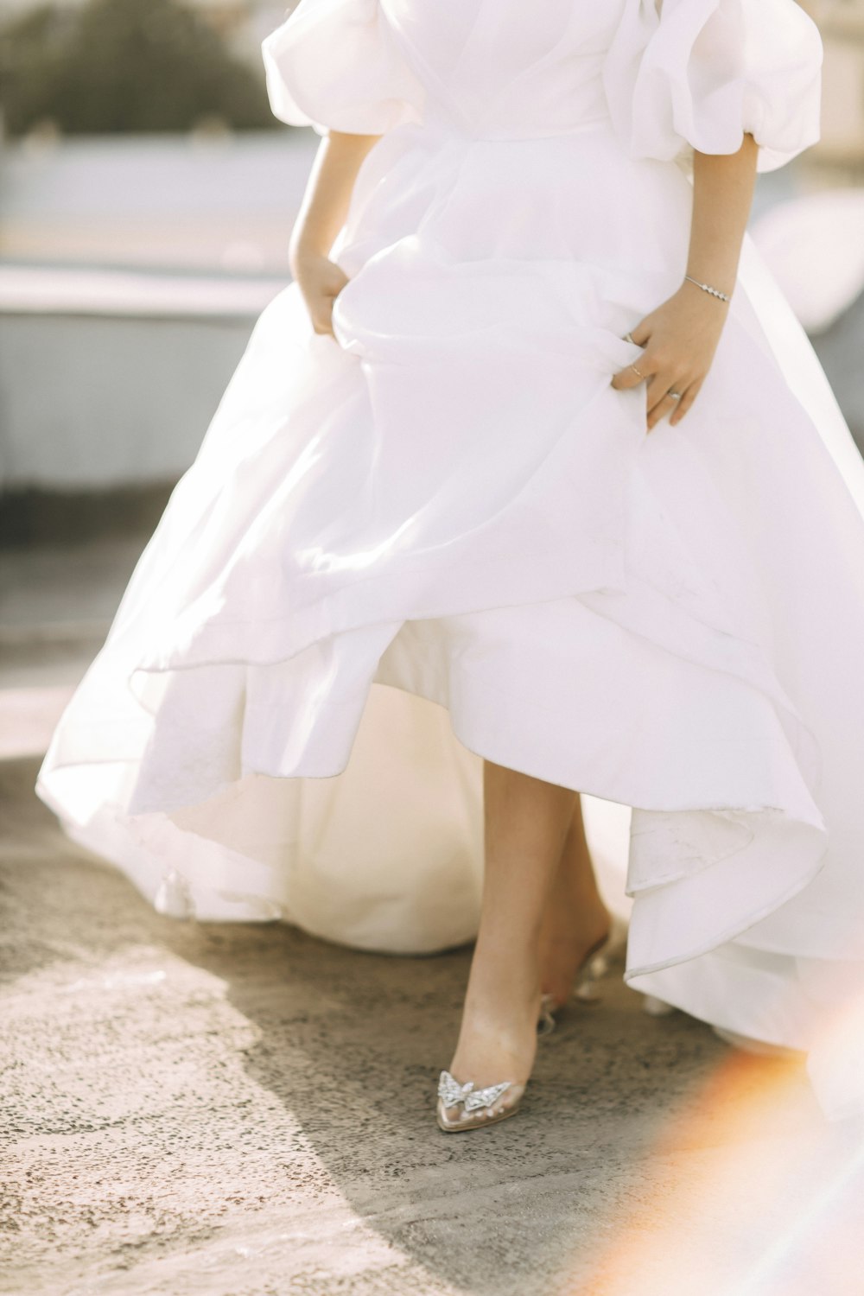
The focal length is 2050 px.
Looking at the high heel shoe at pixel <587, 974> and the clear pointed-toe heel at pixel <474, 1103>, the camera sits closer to the clear pointed-toe heel.
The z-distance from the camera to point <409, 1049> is 210 cm.
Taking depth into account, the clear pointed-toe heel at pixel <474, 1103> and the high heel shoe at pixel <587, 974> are 37 cm apart.
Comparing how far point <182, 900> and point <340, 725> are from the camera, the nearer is point <340, 725>.
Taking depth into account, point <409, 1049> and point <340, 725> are 44 cm apart.
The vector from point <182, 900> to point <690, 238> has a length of 94 cm.
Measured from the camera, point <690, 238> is 197 cm away.
